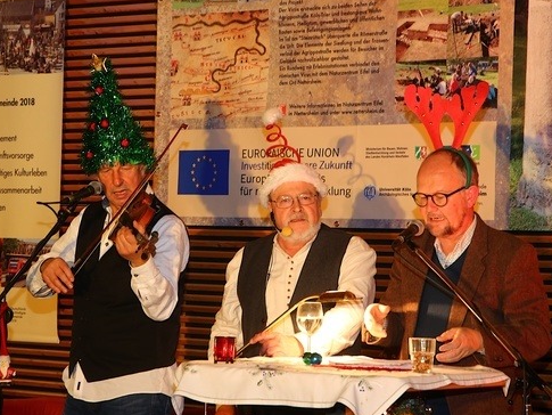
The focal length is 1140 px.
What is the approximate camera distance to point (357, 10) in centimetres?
700

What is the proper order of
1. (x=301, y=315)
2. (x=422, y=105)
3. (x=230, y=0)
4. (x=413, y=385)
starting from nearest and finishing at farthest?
(x=413, y=385) → (x=301, y=315) → (x=422, y=105) → (x=230, y=0)

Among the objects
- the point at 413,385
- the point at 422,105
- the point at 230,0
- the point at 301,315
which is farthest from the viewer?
the point at 230,0

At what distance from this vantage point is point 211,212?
744 centimetres

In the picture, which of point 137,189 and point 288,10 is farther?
point 288,10

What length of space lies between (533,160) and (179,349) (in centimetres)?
272

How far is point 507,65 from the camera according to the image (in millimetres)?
6470

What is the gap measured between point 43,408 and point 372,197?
2403 mm

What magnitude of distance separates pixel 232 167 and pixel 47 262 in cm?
224

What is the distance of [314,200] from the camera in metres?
5.45

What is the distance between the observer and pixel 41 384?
812cm

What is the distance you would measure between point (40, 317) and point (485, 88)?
12.0 ft

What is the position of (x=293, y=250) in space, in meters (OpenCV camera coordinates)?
(0.08, 0.20, 5.41)

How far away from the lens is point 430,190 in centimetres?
486

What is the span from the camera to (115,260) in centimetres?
537

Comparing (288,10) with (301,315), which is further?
(288,10)

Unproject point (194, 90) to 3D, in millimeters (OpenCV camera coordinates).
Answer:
(-541, -771, 7536)

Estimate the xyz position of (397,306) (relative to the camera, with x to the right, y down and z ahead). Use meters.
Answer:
(0.53, 0.43, 4.97)

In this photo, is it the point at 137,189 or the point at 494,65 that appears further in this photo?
the point at 494,65

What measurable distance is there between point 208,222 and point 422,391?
331 cm

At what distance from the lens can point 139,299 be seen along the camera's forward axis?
5.15 metres

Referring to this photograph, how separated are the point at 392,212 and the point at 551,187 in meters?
0.98

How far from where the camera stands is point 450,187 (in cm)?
482
